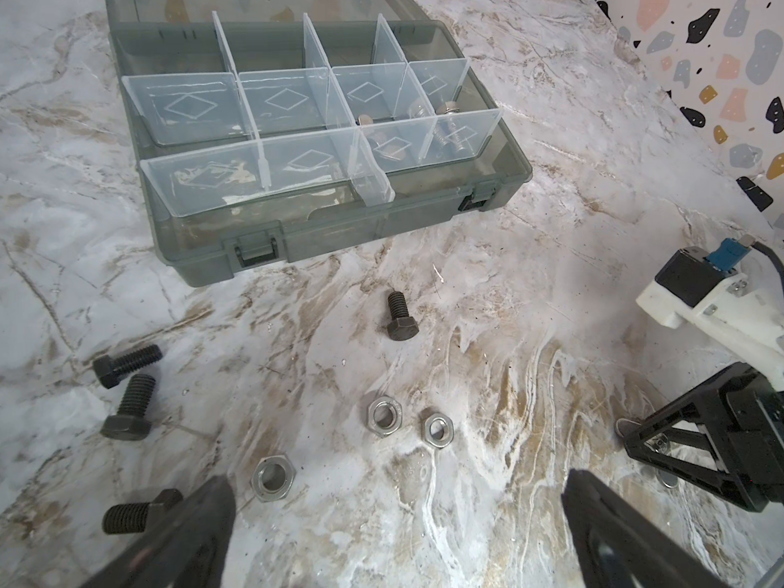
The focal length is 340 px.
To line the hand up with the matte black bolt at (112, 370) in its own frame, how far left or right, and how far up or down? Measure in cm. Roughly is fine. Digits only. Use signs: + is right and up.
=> [-17, -4]
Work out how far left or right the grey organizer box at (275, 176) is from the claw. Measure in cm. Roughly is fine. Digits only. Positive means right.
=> -10
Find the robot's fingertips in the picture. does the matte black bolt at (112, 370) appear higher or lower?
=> higher
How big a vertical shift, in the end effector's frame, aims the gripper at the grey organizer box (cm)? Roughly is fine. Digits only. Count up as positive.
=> +5
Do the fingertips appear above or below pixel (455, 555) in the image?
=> above
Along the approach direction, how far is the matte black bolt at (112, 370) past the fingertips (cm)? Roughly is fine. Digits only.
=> 10
